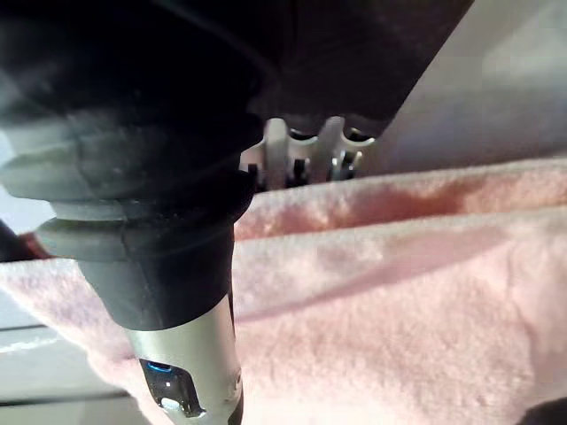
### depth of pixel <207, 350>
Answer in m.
The camera is 0.068 metres from pixel <207, 350>.

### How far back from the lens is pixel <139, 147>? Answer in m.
Depth: 0.040 metres.

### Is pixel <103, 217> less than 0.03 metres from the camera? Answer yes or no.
No.

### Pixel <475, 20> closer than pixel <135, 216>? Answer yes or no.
No.

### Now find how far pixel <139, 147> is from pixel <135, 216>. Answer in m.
Roughly 0.015 metres.

